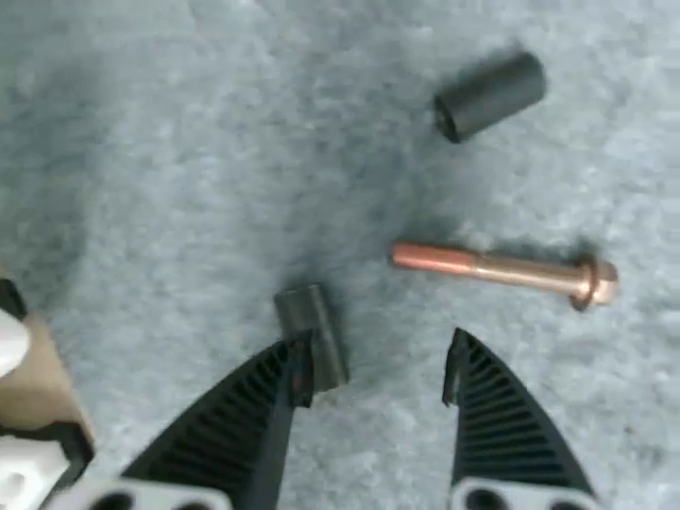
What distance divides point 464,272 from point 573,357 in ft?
0.158

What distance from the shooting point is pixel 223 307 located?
162mm

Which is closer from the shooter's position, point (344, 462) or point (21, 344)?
point (21, 344)

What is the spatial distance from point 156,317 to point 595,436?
153mm

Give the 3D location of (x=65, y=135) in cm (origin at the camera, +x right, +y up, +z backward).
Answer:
(-9.7, 4.1, -16.3)

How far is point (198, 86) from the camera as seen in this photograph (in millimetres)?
166

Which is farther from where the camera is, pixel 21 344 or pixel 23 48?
pixel 23 48

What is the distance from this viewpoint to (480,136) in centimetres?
16.7

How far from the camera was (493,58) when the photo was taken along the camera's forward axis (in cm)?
16.9

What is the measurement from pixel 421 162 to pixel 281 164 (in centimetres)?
4.9

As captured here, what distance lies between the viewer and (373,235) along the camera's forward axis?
0.542ft

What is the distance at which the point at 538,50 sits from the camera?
16.9 cm

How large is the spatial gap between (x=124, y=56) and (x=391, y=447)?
161mm

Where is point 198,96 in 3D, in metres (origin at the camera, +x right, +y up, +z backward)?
(-0.053, 0.055, -0.166)

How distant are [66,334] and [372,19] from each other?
0.490 ft

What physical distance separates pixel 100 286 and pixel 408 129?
4.62 inches

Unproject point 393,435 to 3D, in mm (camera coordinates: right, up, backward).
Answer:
(14, -60, -162)

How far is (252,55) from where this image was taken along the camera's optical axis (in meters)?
0.167

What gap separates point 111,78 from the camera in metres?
0.165

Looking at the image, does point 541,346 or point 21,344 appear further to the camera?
point 541,346

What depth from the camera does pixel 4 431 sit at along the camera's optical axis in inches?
6.17
